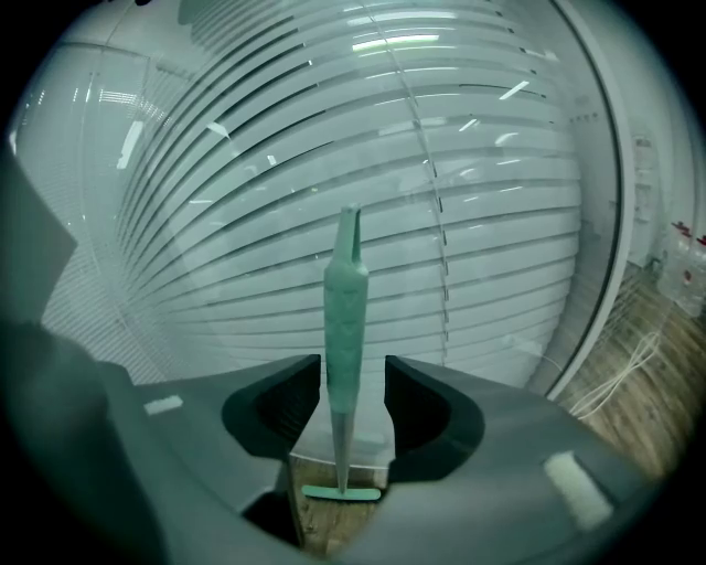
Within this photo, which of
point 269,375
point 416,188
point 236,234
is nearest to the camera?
point 269,375

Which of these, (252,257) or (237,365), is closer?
(252,257)

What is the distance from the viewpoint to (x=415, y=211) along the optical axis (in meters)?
0.100

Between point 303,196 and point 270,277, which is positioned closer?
point 303,196

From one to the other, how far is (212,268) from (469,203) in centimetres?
22.8

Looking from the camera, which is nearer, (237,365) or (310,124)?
(310,124)

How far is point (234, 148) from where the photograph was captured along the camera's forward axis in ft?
0.307

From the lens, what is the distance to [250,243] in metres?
0.123

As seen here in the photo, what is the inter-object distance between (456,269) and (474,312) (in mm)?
48

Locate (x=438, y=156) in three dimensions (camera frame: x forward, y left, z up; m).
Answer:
(0.084, -0.053, 0.074)

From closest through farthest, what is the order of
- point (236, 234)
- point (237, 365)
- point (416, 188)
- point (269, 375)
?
point (269, 375) → point (416, 188) → point (236, 234) → point (237, 365)

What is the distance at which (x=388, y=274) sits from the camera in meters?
0.120

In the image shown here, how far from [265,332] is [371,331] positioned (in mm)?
112

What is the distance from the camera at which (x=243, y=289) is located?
0.143m

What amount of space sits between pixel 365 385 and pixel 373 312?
0.359 feet

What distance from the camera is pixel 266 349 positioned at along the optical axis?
0.569 ft

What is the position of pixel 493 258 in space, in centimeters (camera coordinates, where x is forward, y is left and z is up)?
(10.4, -10.6, 1.2)

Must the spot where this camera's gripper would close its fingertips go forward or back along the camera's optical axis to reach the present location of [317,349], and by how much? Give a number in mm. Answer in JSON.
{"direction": "forward", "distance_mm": 55}

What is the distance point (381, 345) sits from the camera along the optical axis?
14.9cm

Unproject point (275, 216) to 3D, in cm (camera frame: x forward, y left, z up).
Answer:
(11.3, 5.7, 4.3)

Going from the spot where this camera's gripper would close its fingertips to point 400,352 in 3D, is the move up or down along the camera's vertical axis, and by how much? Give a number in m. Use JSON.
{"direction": "down", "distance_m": 0.023}

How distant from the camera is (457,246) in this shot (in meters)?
0.105

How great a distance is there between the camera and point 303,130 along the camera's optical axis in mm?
87

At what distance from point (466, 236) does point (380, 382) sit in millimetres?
173

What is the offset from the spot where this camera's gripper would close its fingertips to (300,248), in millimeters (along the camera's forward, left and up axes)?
(14, 32, 72)

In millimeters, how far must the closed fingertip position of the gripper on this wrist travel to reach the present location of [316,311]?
48

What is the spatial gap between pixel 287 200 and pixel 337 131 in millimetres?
56
